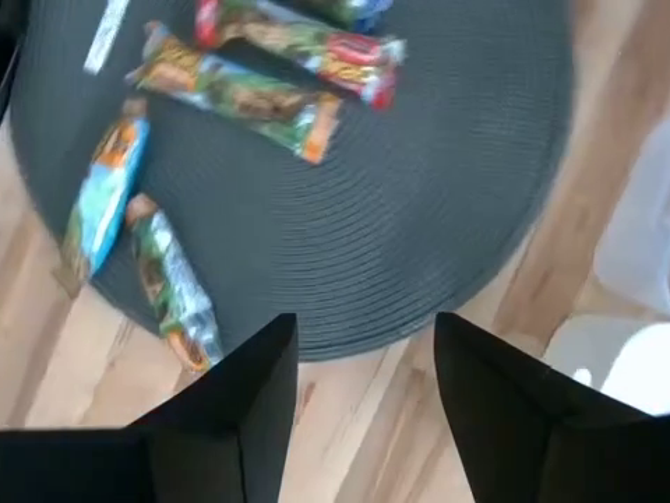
- Starting at the blue bar at column 102, row 189 and applying the offset to the orange-brown bar at column 243, row 95 twice, on which side of the orange-brown bar at column 243, row 95 do you land, left or right?
(A) right
(B) left
- A
- Which word, right or left, makes 'the blue bar at column 102, row 189 is not to the ___ of the gripper' false from the camera's view?
(A) left
(B) right
- A
- If the camera image were accidentally flipped horizontally once, which side of the gripper would the orange-brown bar at column 243, row 95 be on, right or left?
(A) left
(B) right
- B
